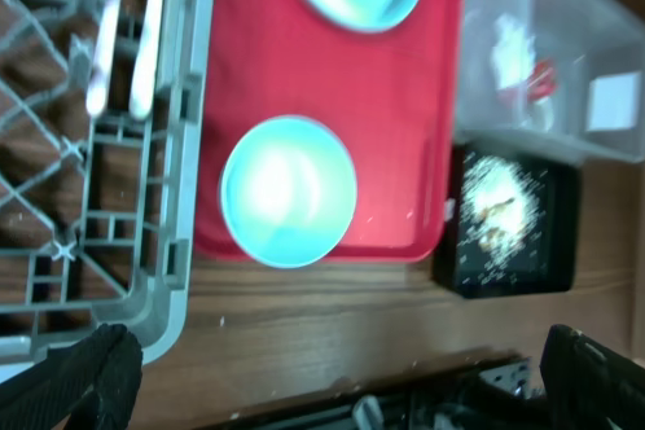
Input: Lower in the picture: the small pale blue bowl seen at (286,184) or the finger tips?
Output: the finger tips
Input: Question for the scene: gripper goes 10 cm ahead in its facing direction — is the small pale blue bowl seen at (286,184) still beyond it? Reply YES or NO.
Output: YES
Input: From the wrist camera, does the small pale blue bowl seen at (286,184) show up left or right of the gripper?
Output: left
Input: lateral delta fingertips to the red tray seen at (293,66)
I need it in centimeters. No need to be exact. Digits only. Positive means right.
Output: -4
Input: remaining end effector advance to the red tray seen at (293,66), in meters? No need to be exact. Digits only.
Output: 0.32
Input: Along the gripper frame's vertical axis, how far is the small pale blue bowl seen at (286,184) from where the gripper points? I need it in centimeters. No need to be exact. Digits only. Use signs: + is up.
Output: -8
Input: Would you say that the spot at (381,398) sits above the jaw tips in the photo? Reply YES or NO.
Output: NO
